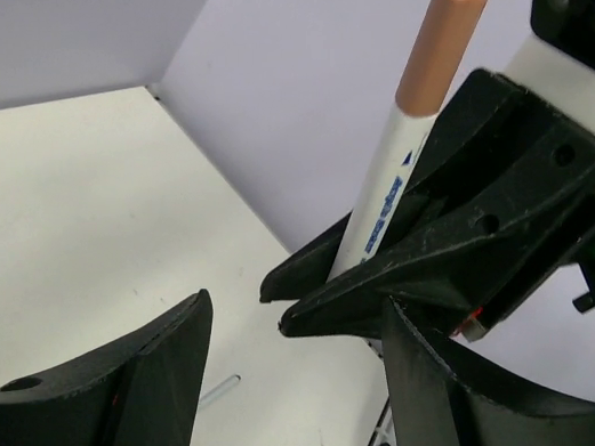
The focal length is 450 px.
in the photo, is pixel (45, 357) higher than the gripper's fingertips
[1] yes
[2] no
[2]
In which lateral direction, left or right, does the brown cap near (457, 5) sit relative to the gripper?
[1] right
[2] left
[1]
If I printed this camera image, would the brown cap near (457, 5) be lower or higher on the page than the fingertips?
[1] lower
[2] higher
[2]
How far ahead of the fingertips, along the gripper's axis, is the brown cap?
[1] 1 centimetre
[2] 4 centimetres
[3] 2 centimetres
[3]
